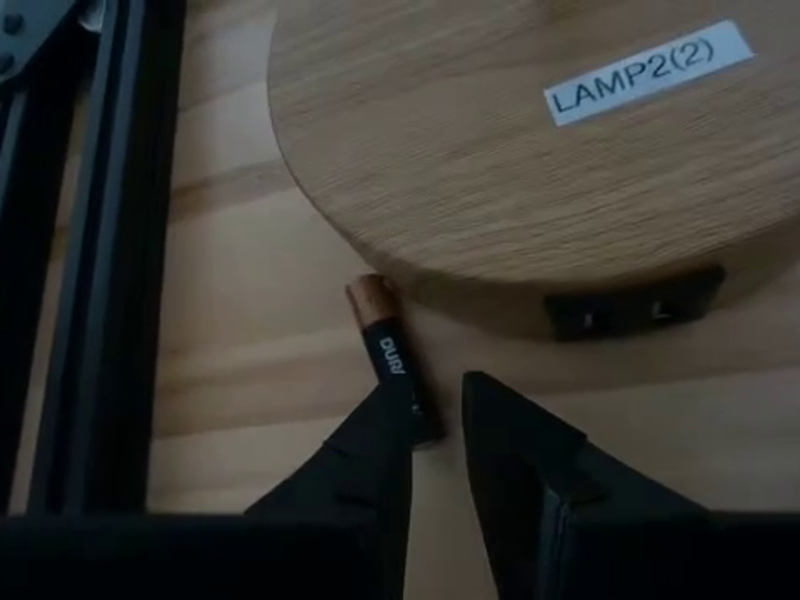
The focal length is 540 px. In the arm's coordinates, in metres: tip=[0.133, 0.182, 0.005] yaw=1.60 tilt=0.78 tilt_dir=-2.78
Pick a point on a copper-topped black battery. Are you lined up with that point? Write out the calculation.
Copper-topped black battery: at (394, 360)
Going straight down, the gripper lands at: (444, 410)
Error right in the picture ≈ -0.011 m
Error up in the picture ≈ 0.010 m
Picture right, in the arm's axes = (cos(yaw), sin(yaw)) = (cos(1.60), sin(1.60)) = (-0.029, 1.000)
Picture up, in the arm's axes = (-sin(yaw), cos(yaw)) = (-1.000, -0.029)
Move = error right × picture right + error up × picture up = -0.011 × (-0.029, 1.000) + 0.010 × (-1.000, -0.029) = (-0.010, -0.011) m
New position = tip + move = (0.133, 0.182) + (-0.010, -0.011) = (0.123, 0.171) m
Distance to move = √((-0.010)² + (-0.011)²) = 0.015 m
Lined up (within 0.02 m)? 0.015 < 0.02, so yes
